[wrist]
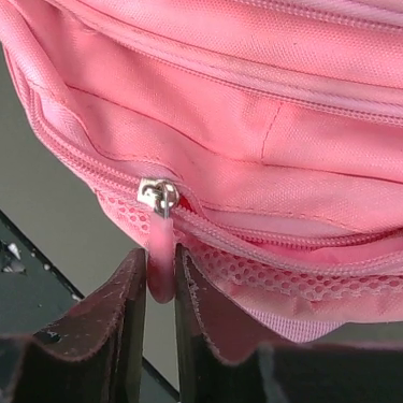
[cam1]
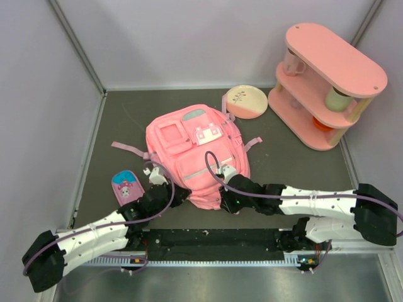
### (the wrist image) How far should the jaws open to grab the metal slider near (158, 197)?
About 13 millimeters

